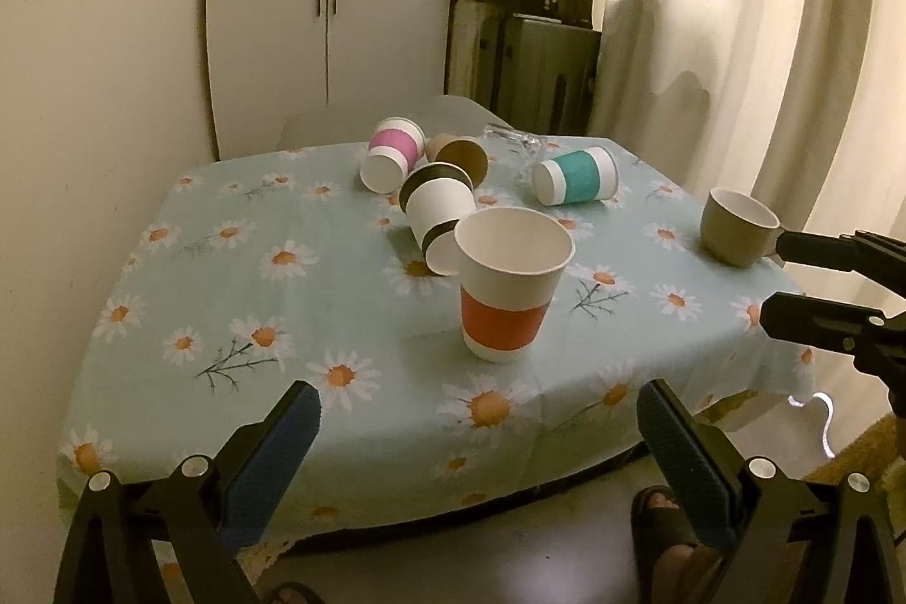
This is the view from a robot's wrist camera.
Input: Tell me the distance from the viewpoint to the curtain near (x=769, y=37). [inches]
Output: 25.3 in
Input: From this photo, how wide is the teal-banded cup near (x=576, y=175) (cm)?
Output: 6.4 cm
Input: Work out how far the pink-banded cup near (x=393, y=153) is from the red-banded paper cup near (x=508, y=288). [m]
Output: 0.286 m
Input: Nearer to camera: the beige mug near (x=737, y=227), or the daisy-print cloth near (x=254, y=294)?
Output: The daisy-print cloth
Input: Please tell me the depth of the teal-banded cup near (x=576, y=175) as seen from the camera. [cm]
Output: 44.7 cm
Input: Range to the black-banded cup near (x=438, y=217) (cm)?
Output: 32.9 cm
